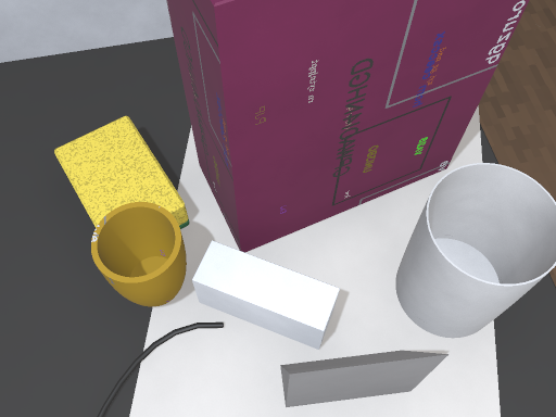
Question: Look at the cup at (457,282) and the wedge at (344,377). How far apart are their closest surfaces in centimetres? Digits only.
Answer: 2

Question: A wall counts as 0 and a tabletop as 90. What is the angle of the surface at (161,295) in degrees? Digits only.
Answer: 7

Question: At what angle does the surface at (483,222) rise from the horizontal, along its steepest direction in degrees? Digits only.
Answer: 89

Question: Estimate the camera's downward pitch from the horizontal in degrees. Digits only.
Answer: 62

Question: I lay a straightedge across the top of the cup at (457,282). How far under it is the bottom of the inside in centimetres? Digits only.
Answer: 10

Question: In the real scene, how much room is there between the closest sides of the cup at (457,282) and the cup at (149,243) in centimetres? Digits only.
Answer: 14

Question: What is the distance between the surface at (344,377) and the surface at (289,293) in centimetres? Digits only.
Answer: 7

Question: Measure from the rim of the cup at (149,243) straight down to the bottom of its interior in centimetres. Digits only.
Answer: 6

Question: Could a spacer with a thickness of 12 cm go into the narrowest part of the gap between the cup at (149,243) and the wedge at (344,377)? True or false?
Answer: False

